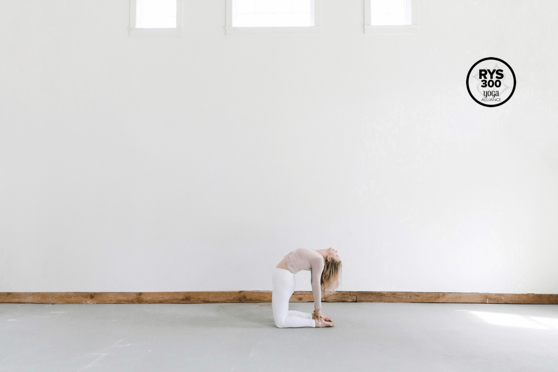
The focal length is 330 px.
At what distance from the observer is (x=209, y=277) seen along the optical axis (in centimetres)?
427

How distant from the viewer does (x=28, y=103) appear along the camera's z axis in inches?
172

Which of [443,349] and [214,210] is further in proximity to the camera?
[214,210]

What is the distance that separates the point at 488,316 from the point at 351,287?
5.02 ft

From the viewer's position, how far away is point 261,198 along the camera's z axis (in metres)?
4.30

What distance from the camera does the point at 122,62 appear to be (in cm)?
436

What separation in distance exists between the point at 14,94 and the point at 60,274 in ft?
8.02

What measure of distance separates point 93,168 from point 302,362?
351cm

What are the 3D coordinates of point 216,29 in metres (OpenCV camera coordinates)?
(-0.82, -2.06, 4.36)

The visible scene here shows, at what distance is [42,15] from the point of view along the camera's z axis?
436cm

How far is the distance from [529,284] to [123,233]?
17.2ft

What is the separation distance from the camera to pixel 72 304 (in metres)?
4.20

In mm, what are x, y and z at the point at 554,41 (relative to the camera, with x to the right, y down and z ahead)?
(3592, -1880, 4316)

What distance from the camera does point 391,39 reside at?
4.34 m

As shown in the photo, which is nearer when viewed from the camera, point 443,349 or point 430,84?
point 443,349

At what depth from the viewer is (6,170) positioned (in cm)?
432

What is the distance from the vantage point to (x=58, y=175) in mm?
4312

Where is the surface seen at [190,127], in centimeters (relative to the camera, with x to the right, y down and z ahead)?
(-116, -77, 435)

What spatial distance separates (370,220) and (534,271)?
2183 mm

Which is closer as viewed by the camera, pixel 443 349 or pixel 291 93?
pixel 443 349

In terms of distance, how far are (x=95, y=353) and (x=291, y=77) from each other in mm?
3657
